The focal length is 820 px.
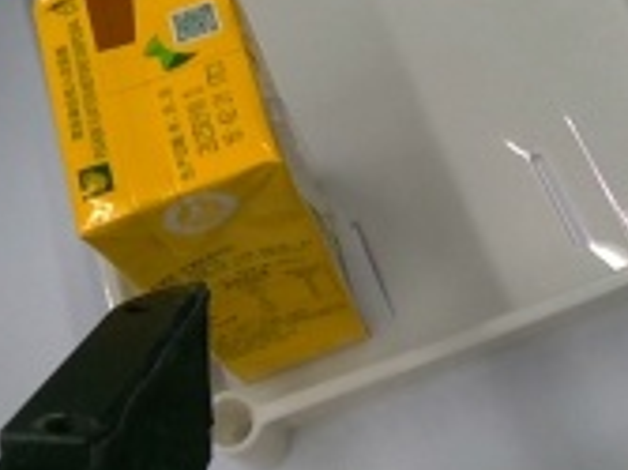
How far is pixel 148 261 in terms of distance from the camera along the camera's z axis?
6.60 inches

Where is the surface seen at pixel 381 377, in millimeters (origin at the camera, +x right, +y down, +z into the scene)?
(17, 36, 205)

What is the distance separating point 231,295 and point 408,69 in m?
0.130

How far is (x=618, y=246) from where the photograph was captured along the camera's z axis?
0.245 meters

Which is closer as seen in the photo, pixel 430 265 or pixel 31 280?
pixel 430 265

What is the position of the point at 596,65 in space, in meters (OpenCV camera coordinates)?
(0.096, -0.058, 0.275)

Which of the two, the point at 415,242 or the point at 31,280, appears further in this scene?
the point at 31,280

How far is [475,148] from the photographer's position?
0.269m

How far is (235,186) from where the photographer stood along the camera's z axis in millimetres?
154

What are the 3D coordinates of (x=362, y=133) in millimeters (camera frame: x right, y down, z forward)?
(17, -34, 279)

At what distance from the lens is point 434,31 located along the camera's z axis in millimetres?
292

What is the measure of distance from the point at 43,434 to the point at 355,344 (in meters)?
0.180

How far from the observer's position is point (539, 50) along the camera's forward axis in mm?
281

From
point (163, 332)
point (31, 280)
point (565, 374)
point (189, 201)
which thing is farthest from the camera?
point (31, 280)

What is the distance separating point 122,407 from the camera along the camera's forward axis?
2.88 inches

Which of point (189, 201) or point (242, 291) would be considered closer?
point (189, 201)

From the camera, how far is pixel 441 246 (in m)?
0.256

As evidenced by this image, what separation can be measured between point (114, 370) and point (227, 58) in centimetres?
9.5

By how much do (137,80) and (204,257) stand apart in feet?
0.124

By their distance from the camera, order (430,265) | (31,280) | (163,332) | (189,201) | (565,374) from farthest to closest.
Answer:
(31,280) > (430,265) > (565,374) > (189,201) > (163,332)

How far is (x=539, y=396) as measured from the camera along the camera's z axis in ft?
0.761

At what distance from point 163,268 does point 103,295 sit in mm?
107

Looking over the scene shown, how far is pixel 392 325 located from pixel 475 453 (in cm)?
4.5
